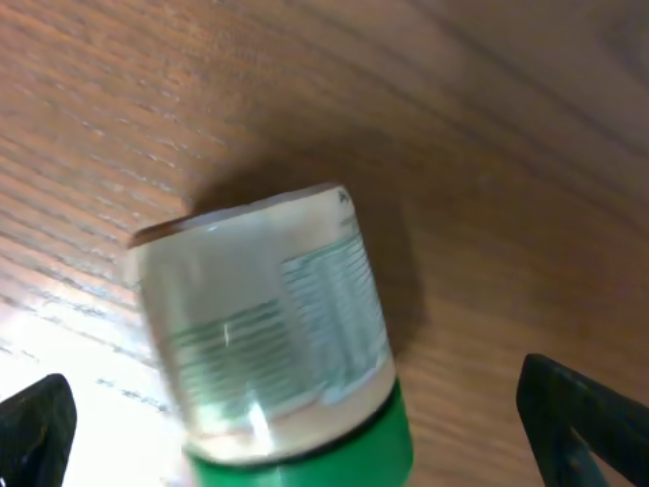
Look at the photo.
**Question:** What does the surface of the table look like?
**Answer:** It is brown with a streaky wood grain.

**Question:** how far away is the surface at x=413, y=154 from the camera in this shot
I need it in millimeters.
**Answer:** About 166 millimeters

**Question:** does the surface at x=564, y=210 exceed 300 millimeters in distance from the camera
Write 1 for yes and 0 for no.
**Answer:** 0

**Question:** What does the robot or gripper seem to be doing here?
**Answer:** Reaching to grasp an object

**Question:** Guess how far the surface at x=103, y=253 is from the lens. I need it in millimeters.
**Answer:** About 150 millimeters

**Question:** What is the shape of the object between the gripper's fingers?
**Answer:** It is roughly cylindrical, with a flat end.

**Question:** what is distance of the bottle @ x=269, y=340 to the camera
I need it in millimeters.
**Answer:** About 102 millimeters

